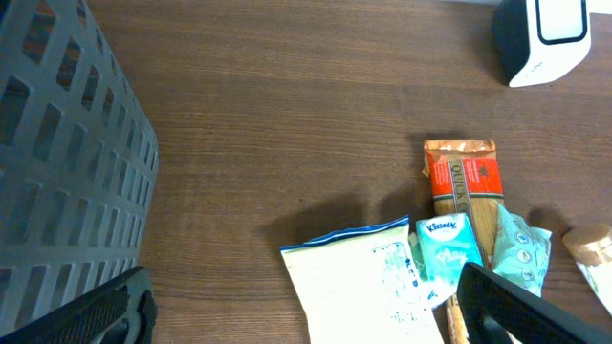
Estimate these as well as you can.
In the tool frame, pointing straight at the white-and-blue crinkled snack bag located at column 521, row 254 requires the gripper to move down.
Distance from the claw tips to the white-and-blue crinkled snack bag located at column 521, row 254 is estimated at 0.31 m.
